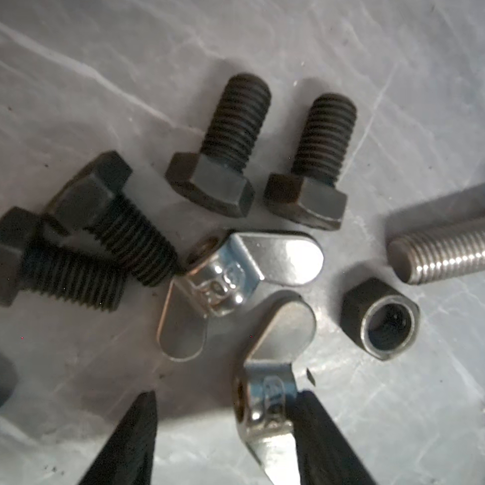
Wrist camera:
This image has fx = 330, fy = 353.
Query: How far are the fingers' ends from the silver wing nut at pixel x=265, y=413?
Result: Around 14 mm
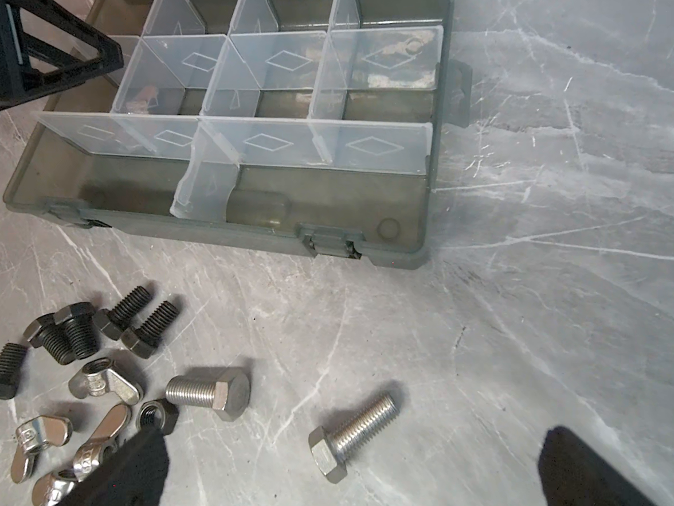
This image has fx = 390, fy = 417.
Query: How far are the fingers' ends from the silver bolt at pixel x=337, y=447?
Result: Around 126 mm
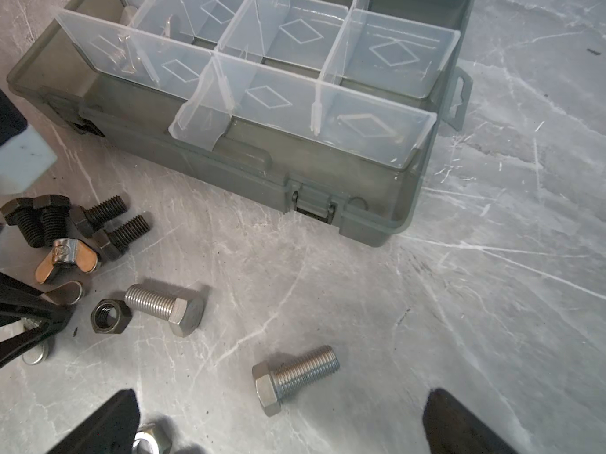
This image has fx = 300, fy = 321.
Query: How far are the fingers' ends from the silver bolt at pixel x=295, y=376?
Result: Around 82 mm
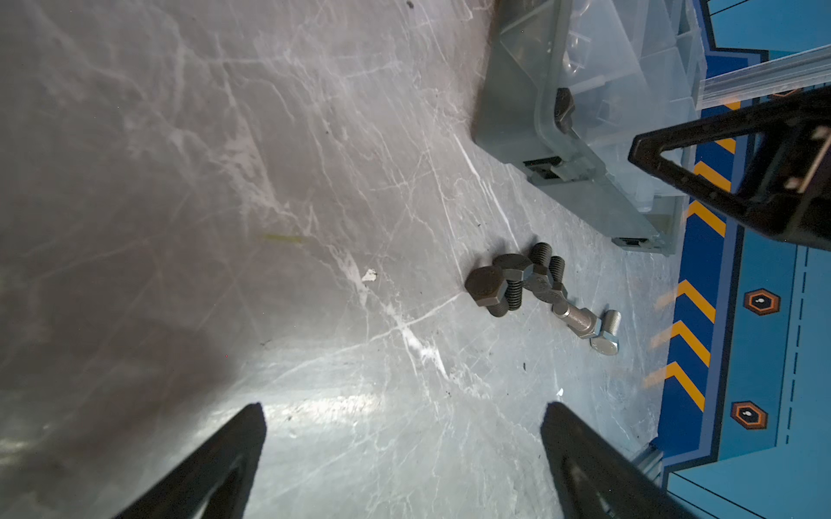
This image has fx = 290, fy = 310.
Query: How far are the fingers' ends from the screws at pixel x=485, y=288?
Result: Around 97 mm
